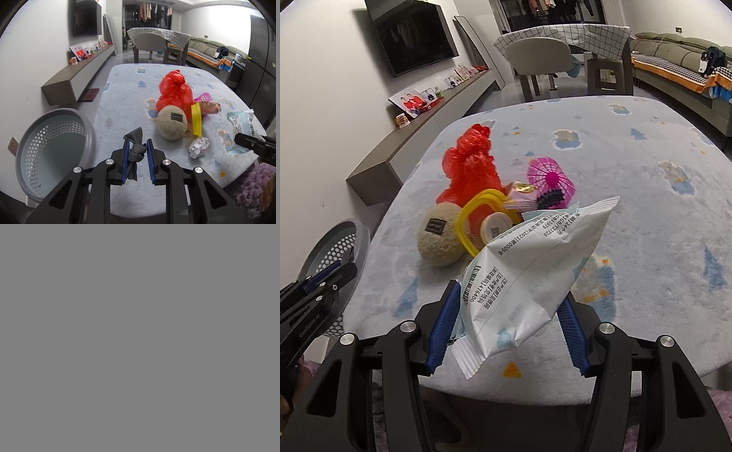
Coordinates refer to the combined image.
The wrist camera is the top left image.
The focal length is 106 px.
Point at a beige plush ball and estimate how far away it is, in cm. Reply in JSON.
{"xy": [171, 126], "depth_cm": 19.3}
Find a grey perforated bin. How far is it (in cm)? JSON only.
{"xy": [51, 151], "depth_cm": 27.1}
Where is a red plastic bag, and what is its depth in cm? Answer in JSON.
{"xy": [174, 93], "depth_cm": 24.3}
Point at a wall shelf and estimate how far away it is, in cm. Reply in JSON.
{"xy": [69, 81], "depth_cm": 60.6}
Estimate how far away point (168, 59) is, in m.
1.61
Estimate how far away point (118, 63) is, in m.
2.16
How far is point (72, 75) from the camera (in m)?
0.66
